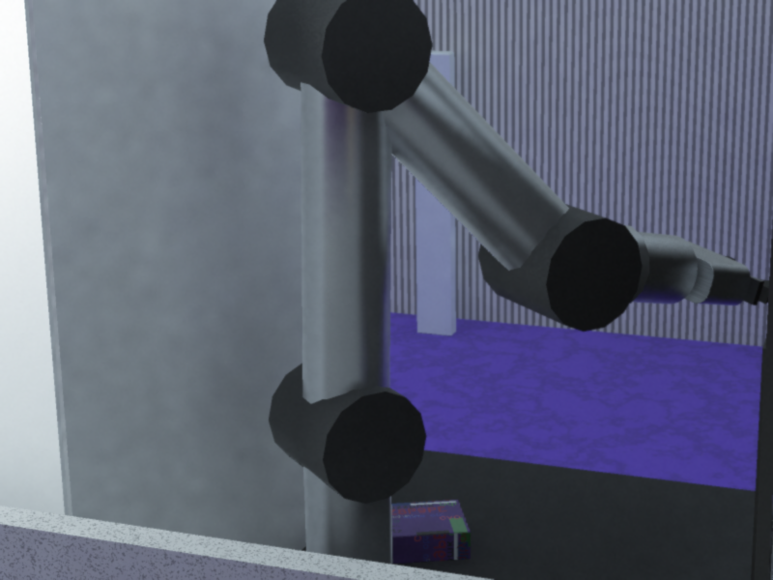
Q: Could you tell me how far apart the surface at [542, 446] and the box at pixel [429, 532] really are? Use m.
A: 2.53
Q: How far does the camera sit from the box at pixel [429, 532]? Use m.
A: 1.48
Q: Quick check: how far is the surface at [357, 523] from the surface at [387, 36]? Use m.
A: 0.38
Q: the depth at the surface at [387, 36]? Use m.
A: 1.18
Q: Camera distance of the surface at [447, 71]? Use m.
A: 4.59
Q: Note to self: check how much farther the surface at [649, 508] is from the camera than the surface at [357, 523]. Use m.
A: 0.30
